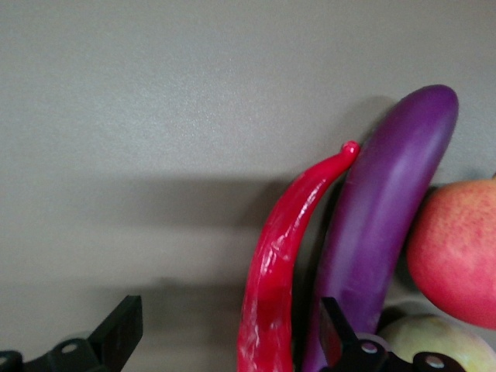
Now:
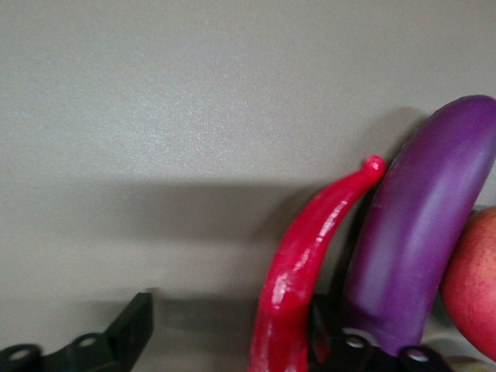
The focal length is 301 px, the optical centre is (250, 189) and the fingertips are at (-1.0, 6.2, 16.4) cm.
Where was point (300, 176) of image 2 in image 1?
[283, 158]
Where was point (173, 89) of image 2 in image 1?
[171, 82]
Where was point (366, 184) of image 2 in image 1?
[342, 165]
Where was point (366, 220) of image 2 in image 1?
[340, 196]
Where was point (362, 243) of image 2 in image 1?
[336, 216]
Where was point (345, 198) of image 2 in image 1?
[324, 177]
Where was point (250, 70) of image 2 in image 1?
[239, 64]
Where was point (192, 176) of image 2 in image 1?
[188, 158]
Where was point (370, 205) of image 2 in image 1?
[343, 183]
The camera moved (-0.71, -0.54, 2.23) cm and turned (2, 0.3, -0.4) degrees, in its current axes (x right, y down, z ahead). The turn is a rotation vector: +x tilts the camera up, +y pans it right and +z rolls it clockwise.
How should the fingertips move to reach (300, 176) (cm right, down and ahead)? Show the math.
Match in image 1: (283, 158)
Lens distortion: small
Corrected for the turn = (283, 158) rotated by (-2, -0.3, 0.4) degrees = (281, 169)
Disparity in x = 281 - 300 = -19 px
Pixels from centre = 281 - 250 = 31 px
Depth = (focal length * move right - pixels from centre * move ahead) / disparity = (301 * (-0.71) - 31 * 2.23) / (-19) = (-213.71 - 69.13) / (-19) = -282.84 / (-19) = 14.9 cm
Right of the camera = (x - centre x) * depth / focal length = (300 - 250) * 14.9 / 301 = 2.5 cm
Down from the camera = (y - centre y) * depth / focal length = (176 - 189) * 14.9 / 301 = -0.6 cm
Offset = (right, down, depth) - fingertips = (2.5, -0.6, 14.9) - (-1.0, 6.2, 16.4) = (3.5, -6.8, -1.5) cm
Between the fingers? no
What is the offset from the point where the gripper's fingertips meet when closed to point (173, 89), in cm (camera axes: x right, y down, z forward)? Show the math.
Match in image 1: (171, 82)
Lens distortion: small
Corrected for the turn = (171, 82) rotated by (-2, -0.3, 0.4) degrees = (171, 93)
Disparity in y = 93 - 89 = 4 px, too small to triangulate
Estimated depth: about 14.7 cm
Right of the camera = (x - centre x) * depth / focal length = (173 - 250) * 14.7 / 301 = -3.8 cm
Down from the camera = (y - centre y) * depth / focal length = (89 - 189) * 14.7 / 301 = -4.9 cm
Offset = (right, down, depth) - fingertips = (-3.8, -4.9, 14.7) - (-1.0, 6.2, 16.4) = (-2.8, -11.1, -1.7) cm
Between the fingers? no
